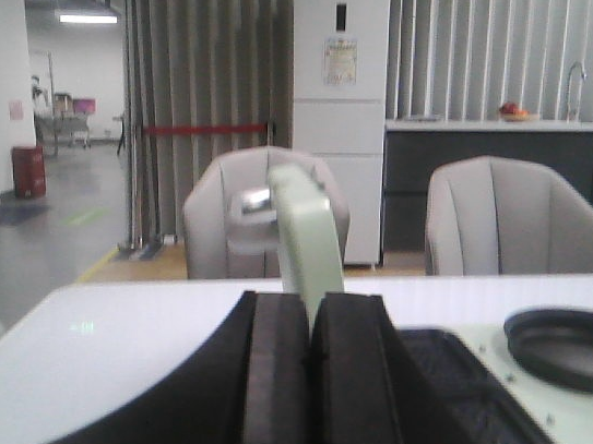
Which of the surface at [274, 225] or the surface at [517, 231] is the shorter distance from the camera? The surface at [274, 225]
Looking at this photo, is the open lid at pixel [303, 234] farther from the camera than the surface at [377, 330]? Write 1 for yes and 0 for no. 1
Compare the depth of the surface at [562, 258] and the surface at [530, 420]; which is closer to the camera? The surface at [530, 420]
